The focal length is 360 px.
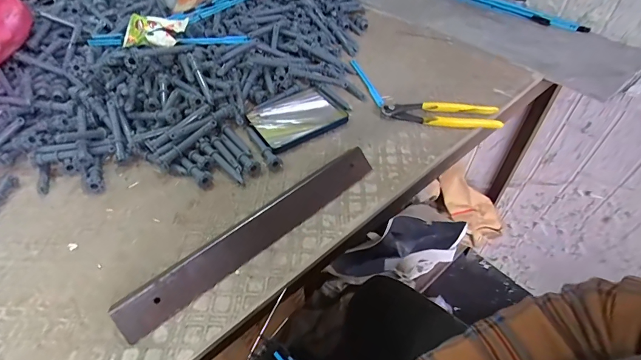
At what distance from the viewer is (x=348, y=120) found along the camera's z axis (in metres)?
0.521

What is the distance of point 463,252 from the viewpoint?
1.179 metres

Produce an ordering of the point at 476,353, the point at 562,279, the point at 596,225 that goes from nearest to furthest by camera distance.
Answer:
1. the point at 476,353
2. the point at 596,225
3. the point at 562,279

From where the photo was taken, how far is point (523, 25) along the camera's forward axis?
68.2 cm

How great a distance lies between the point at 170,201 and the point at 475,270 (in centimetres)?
104.7

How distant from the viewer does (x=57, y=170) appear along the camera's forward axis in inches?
18.48

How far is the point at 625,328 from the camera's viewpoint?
26.8 cm

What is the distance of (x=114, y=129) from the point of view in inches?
19.06

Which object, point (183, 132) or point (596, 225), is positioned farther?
point (596, 225)

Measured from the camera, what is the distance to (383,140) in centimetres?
49.2

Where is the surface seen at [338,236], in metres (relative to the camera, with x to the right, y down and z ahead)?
(0.020, 0.062, 0.393)

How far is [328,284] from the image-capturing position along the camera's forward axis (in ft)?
3.396

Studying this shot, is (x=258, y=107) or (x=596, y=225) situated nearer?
(x=258, y=107)

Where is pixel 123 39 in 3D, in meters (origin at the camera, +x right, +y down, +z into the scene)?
(-0.314, -0.225, 0.570)

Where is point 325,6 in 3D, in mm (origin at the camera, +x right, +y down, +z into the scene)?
(10, -345, 710)

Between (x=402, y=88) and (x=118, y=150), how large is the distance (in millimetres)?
447

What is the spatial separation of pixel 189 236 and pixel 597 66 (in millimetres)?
671

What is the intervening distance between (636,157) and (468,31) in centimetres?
40.9

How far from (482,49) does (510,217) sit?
572mm

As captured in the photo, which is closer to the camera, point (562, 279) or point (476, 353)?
point (476, 353)

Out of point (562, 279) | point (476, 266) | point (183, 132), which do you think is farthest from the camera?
point (476, 266)

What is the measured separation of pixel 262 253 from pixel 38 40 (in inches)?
20.14

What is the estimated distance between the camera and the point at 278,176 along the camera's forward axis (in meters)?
0.458
